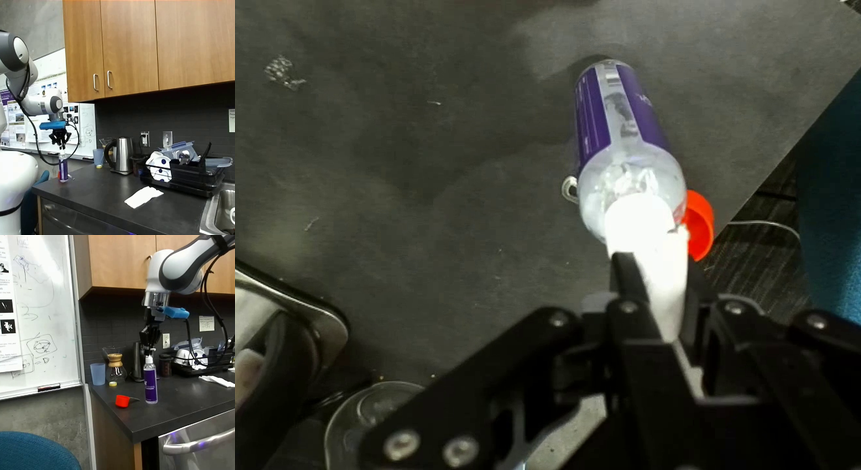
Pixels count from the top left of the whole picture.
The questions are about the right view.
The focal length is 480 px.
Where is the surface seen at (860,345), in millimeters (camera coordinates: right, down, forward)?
(72, 26, 107)

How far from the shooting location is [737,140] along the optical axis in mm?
355

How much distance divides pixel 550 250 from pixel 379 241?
149mm

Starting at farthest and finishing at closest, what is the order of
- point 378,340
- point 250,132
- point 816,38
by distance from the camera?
point 378,340, point 250,132, point 816,38

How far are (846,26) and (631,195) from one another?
0.818ft

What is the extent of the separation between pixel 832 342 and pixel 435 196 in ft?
1.088

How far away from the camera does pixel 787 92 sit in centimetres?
33.4

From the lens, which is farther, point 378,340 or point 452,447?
point 378,340

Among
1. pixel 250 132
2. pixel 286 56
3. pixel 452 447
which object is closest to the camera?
pixel 452 447

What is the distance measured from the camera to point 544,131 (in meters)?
0.360

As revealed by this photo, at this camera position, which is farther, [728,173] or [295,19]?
[728,173]

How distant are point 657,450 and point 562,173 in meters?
0.317

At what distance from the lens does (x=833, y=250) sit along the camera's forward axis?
0.583m

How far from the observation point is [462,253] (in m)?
0.424

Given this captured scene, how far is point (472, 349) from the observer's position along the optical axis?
489 millimetres

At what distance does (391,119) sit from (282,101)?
79 mm

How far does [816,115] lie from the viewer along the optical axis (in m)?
0.341

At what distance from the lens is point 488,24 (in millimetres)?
322

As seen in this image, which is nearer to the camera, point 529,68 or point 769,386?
point 769,386

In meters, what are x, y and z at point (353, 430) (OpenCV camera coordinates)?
(-0.200, 0.202, 0.503)

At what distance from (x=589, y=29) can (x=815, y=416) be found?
0.294 metres

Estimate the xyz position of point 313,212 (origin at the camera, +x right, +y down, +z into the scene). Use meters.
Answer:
(-0.196, -0.019, 0.411)

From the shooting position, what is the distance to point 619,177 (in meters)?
0.179
